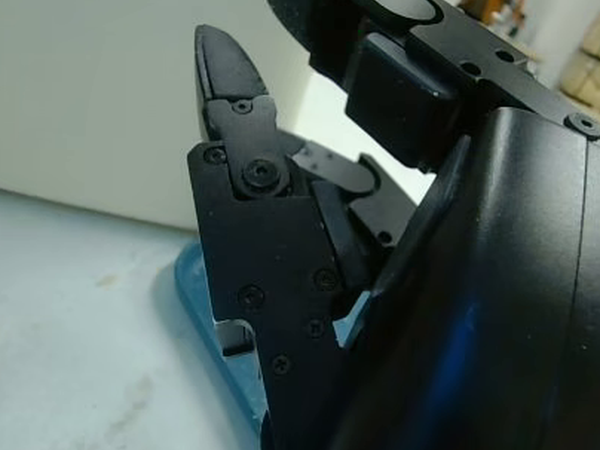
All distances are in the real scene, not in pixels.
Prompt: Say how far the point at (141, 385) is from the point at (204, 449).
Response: 3.7 centimetres

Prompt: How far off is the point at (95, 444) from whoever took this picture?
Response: 16.6 centimetres

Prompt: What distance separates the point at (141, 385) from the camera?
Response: 18.8 centimetres

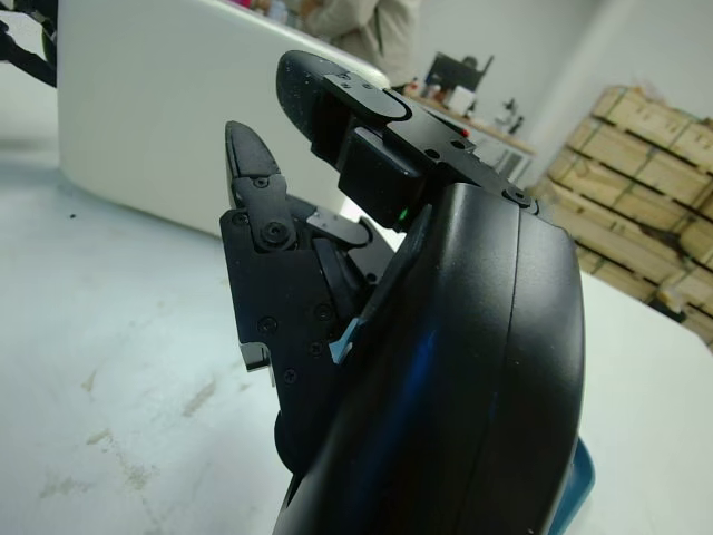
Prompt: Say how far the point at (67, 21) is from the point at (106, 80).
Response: 3.7 centimetres

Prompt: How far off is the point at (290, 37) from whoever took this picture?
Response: 20.5 centimetres

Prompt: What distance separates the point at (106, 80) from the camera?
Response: 21.4 centimetres

